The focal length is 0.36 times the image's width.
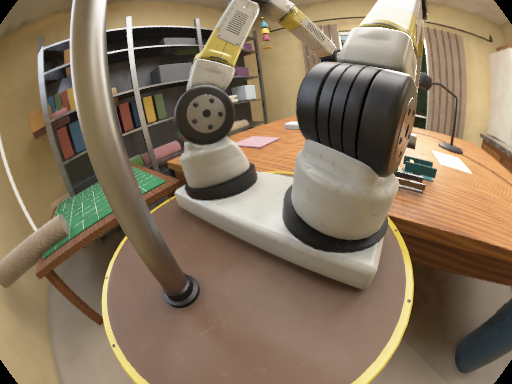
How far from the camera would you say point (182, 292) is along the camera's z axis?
7.87 inches

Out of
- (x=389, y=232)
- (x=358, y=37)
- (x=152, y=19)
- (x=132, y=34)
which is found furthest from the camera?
(x=152, y=19)

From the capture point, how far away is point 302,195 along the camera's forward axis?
21.8 centimetres

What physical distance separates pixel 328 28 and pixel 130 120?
12.589 ft

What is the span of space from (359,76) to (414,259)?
0.658 metres

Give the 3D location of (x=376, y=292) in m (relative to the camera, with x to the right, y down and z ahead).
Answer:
(0.157, 0.131, 0.180)

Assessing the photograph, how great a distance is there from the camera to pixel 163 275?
0.586 ft

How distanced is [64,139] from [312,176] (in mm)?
2469

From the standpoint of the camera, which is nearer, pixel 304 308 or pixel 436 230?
pixel 304 308

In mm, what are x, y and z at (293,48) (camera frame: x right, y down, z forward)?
(852, -3259, 3240)

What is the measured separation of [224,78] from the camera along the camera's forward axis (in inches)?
12.53

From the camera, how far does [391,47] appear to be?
11.5 cm

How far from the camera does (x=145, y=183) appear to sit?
1.245m

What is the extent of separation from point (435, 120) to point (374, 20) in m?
3.843

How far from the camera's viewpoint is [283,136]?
1.396 m

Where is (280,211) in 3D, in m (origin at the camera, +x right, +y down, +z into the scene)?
(0.039, 0.031, 0.290)

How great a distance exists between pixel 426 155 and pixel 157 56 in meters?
3.373

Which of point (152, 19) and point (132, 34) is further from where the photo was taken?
point (152, 19)

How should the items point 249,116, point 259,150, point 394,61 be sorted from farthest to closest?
point 249,116
point 259,150
point 394,61

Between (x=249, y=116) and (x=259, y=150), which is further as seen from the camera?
(x=249, y=116)

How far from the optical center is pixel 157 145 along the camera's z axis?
8.091ft

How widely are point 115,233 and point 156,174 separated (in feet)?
3.989

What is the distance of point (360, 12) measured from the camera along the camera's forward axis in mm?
1936
